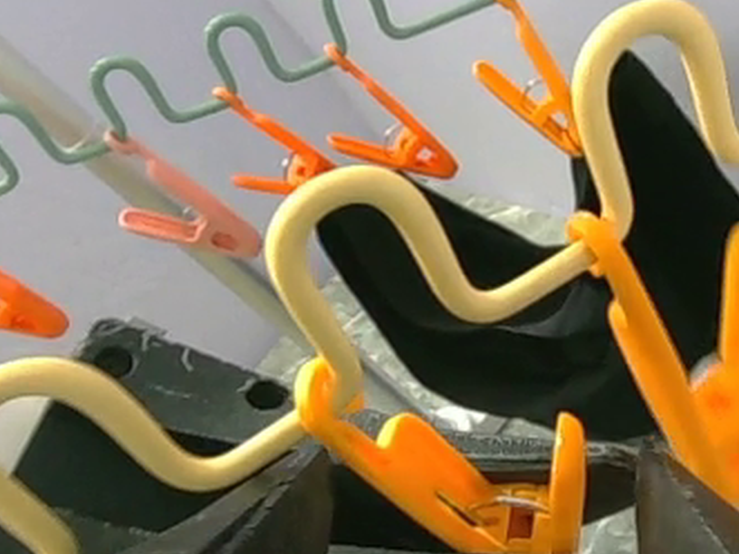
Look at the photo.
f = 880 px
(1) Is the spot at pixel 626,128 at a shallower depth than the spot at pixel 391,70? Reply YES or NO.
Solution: YES
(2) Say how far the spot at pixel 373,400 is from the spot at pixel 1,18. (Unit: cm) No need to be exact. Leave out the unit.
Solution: 44
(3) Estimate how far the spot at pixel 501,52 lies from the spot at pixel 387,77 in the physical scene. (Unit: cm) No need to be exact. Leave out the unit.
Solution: 19
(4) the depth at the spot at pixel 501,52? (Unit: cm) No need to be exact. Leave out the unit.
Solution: 59
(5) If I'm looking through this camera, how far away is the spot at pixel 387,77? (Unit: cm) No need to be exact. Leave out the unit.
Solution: 77
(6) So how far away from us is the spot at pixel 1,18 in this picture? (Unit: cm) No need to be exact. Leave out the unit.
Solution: 76
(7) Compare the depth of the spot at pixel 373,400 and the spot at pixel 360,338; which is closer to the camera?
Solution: spot at pixel 373,400
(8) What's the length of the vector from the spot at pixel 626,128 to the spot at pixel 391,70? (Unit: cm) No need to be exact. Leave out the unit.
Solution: 41
